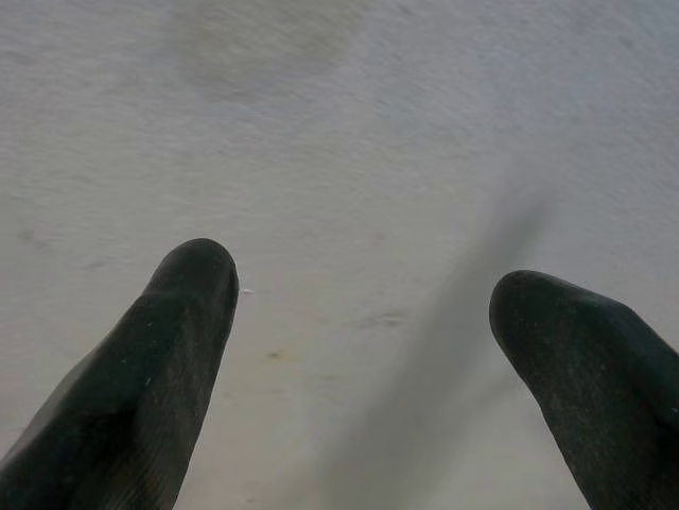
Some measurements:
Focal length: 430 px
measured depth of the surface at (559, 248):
21.5 cm
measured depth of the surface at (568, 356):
7.6 cm
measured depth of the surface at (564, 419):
7.7 cm
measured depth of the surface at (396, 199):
19.2 cm
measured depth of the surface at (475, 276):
22.7 cm
